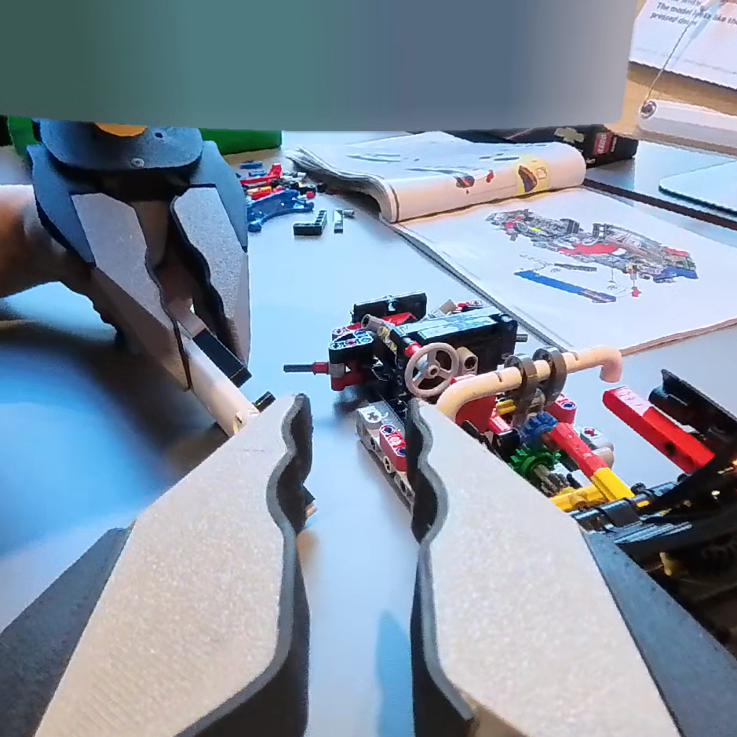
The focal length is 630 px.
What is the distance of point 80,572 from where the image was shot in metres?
0.08

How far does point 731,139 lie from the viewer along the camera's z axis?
48.2cm

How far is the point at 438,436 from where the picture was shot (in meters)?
0.12

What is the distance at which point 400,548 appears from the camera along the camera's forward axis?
0.24 metres

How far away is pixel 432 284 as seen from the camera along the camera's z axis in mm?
450

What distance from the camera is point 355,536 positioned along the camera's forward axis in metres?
0.24
